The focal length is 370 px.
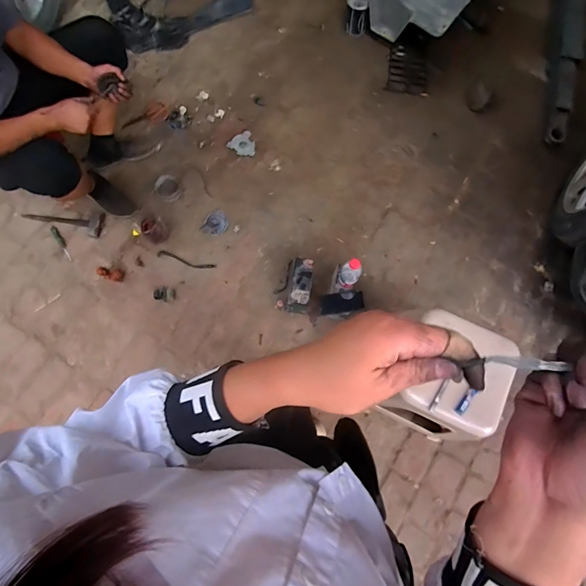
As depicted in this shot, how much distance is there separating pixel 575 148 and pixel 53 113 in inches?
75.84

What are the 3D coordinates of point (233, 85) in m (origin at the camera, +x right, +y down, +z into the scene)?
(-0.263, -0.910, 1.633)

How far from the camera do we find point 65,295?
4.831 ft

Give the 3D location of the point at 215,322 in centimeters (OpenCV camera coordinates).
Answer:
(-31.0, 11.6, 148.4)

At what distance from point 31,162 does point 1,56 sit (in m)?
0.294

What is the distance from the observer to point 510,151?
1621 mm

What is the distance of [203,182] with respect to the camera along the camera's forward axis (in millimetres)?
1582

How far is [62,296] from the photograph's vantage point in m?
1.472

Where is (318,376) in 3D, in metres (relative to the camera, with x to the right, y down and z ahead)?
(0.018, 0.059, 0.264)

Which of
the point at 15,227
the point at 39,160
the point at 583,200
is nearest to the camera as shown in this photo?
the point at 39,160

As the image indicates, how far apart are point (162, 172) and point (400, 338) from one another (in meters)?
1.560

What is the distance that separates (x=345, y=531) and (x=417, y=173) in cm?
155.6

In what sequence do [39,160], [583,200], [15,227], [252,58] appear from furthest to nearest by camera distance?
[252,58] → [15,227] → [583,200] → [39,160]

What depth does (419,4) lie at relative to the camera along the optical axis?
1.541 meters

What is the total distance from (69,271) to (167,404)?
1.454m

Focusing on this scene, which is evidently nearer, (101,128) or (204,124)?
(101,128)

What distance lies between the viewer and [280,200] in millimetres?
1549

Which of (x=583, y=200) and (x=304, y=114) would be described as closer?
(x=583, y=200)

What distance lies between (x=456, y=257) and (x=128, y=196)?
1.339 m

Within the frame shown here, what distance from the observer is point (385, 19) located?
1.602 m

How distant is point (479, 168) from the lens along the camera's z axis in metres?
1.591

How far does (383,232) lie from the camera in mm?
1556

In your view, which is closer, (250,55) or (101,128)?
(101,128)
